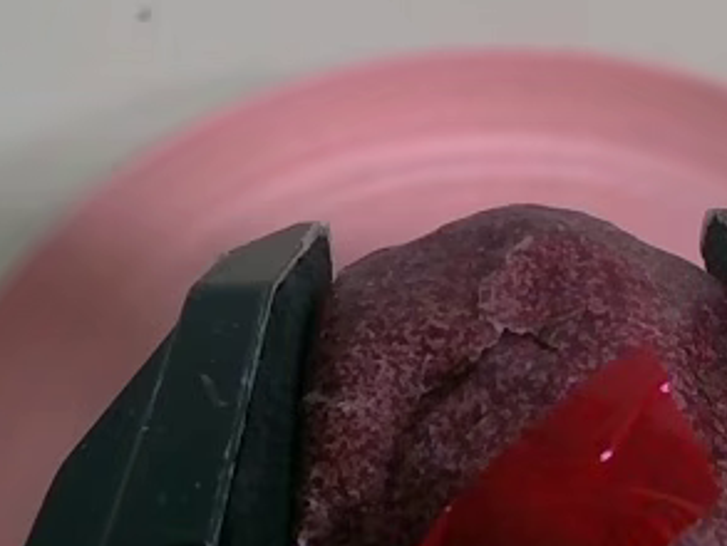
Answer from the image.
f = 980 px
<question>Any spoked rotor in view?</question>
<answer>no</answer>
